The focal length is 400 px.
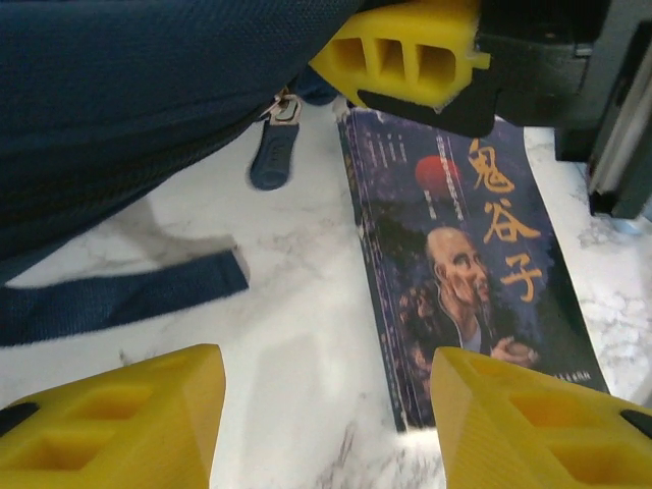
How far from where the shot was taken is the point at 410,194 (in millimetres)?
267

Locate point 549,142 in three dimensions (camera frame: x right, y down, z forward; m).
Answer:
(0.218, -0.097, 0.382)

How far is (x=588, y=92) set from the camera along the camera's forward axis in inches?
3.01

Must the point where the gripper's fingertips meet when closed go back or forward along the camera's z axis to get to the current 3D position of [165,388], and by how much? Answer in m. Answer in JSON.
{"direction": "back", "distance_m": 0.026}

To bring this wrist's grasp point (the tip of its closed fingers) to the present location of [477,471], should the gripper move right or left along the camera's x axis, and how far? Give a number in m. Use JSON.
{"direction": "right", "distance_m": 0.025}

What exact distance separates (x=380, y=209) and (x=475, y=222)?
0.232 ft

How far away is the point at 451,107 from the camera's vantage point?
95 mm

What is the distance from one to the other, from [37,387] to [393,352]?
0.162 m

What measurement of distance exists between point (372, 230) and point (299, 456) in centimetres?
12.9

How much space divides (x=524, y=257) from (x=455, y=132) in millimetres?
206

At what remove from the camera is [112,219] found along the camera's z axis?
0.202 meters

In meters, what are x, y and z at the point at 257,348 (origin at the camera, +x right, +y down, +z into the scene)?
(-0.034, 0.053, 0.198)

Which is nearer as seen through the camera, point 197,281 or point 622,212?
point 622,212

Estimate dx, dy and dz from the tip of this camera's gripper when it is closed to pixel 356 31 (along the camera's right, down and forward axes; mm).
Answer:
(7, -81, 1)

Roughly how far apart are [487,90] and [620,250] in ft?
1.135

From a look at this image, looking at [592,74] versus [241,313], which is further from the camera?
[241,313]

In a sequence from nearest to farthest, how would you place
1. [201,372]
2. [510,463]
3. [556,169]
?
[510,463]
[201,372]
[556,169]

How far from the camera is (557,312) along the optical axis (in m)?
0.261

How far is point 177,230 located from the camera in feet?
0.696

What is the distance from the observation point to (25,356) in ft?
0.538

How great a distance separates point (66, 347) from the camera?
17.0cm

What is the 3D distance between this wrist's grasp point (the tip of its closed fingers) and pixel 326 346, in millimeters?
119

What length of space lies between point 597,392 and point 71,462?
8.6 centimetres

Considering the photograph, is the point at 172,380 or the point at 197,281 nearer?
the point at 172,380

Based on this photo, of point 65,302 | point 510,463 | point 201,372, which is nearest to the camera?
point 510,463

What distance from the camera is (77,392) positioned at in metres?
0.068

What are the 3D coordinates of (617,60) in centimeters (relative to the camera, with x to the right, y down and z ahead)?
(5.3, -3.3, 7.1)
